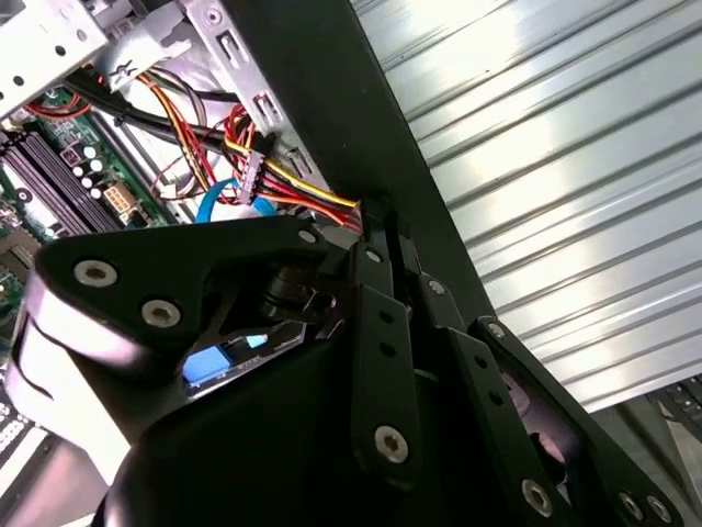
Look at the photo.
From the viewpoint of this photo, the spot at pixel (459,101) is 12.4 inches away.
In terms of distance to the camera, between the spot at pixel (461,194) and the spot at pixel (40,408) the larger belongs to the spot at pixel (461,194).
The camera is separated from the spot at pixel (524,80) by 12.2 inches.
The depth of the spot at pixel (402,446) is 2.6 inches.
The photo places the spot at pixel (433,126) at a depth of 12.8 inches.
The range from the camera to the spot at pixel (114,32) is 9.3 inches.
